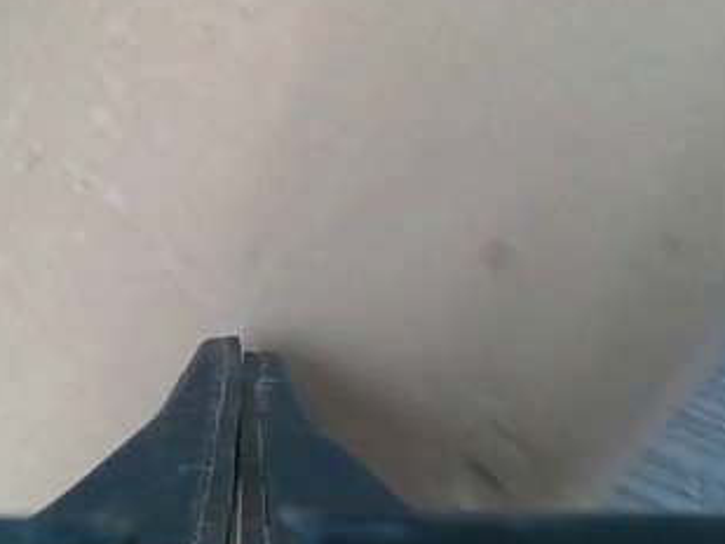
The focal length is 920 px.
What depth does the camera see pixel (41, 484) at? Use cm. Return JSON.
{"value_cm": 16.1}
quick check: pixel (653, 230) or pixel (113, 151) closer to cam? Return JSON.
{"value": "pixel (653, 230)"}
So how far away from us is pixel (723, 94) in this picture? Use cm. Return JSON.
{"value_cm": 13.9}
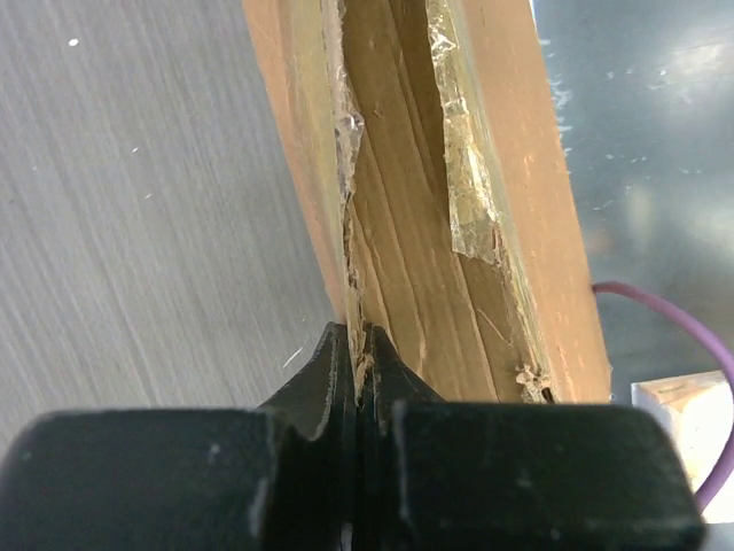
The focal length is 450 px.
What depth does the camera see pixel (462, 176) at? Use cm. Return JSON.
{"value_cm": 11.7}
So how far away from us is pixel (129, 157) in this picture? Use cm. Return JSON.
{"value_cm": 33.4}
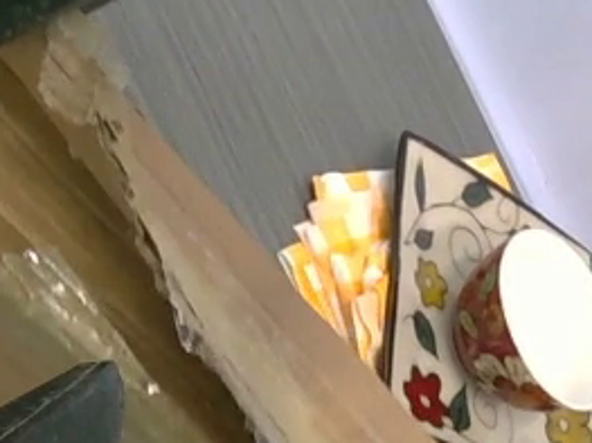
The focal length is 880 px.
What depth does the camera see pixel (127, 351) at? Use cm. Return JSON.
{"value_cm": 19.0}
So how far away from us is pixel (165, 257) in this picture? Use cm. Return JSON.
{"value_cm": 18.9}
